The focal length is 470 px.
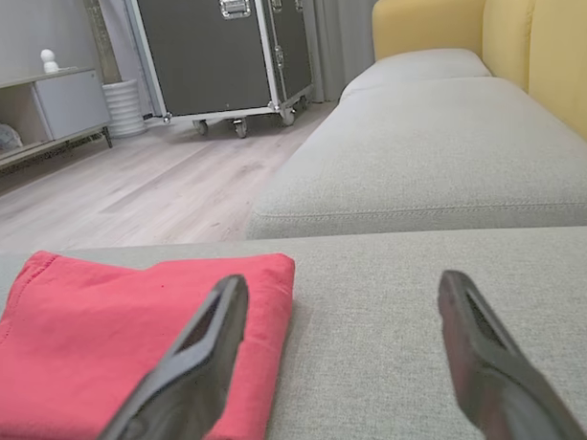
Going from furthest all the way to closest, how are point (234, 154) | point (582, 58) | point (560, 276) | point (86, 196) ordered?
point (234, 154) > point (86, 196) > point (582, 58) > point (560, 276)

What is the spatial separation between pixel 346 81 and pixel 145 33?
4.865 feet

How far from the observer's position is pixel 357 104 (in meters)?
1.215

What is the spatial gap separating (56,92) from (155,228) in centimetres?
150.2

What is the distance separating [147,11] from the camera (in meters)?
2.654

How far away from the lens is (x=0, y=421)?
0.805 feet

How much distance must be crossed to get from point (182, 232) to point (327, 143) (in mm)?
822

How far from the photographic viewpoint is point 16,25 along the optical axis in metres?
2.891

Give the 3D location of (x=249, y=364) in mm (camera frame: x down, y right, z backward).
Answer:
(76, -23, -247)

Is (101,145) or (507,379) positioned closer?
(507,379)

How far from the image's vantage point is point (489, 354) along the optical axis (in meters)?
0.079

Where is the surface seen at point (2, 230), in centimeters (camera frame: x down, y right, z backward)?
(4.1, -110.2, -188.6)

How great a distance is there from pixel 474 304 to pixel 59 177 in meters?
2.749

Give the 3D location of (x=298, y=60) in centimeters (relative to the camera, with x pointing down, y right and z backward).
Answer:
(-101.8, 3.6, -310.7)

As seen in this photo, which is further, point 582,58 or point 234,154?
point 234,154

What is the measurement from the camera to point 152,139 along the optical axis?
3.154 meters

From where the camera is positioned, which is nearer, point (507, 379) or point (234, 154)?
point (507, 379)

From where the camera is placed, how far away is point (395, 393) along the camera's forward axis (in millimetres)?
243

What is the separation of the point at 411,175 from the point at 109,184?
1.919 m

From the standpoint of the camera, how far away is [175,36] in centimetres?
267.0

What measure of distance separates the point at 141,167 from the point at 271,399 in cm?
239.6

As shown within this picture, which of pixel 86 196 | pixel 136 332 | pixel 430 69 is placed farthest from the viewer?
pixel 86 196

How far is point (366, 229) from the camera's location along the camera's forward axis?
628 mm
